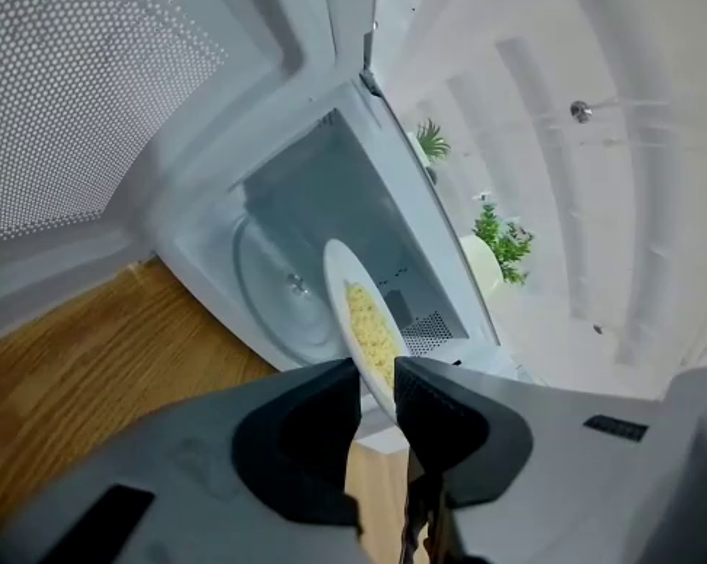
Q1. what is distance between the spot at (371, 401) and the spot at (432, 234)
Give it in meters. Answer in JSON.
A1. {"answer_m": 0.256}

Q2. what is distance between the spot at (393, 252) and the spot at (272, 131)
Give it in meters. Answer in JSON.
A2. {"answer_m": 0.361}

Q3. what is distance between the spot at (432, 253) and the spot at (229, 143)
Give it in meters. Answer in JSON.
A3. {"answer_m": 0.178}

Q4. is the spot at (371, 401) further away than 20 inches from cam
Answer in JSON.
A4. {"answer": false}

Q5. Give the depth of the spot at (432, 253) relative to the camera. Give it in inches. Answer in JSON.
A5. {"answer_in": 7.2}

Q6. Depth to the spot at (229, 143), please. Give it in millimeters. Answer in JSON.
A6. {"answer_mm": 116}

